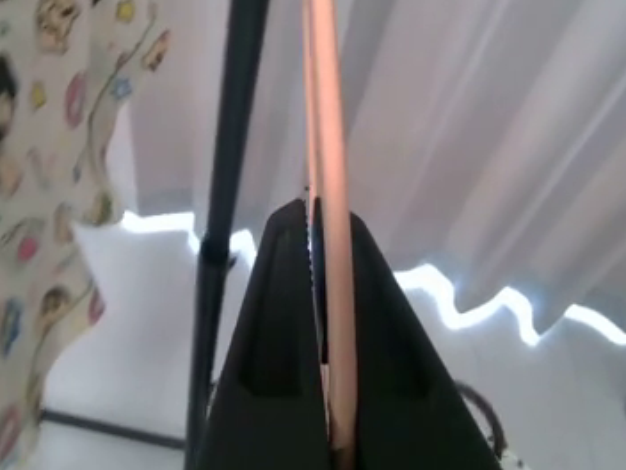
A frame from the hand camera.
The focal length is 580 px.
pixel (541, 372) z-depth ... 1.35 metres.
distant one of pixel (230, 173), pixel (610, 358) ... Pixel (610, 358).
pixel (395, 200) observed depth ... 1.28 metres.
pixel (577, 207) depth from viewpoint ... 1.24 metres.
